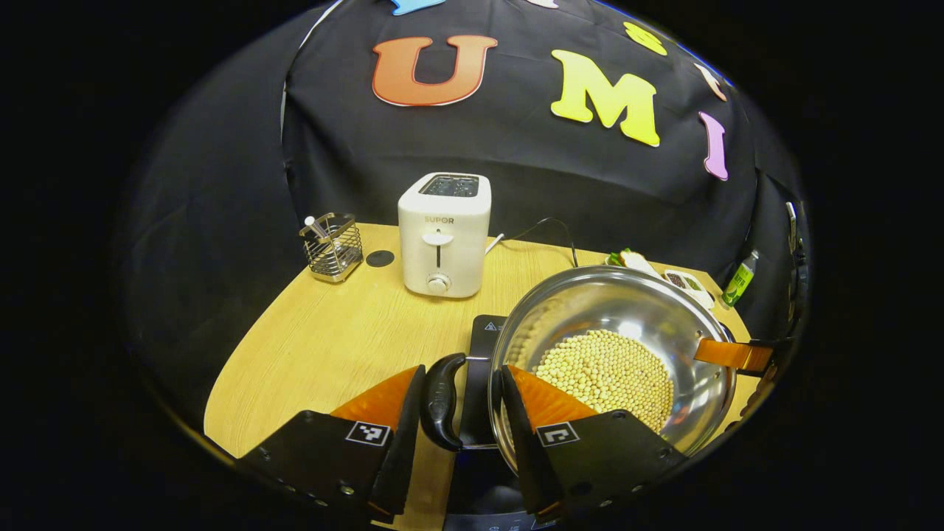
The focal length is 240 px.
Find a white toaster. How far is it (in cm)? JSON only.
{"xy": [444, 207], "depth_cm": 25.3}
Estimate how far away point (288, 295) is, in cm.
29.0
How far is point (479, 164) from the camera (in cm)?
49.3
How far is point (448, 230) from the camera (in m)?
0.264
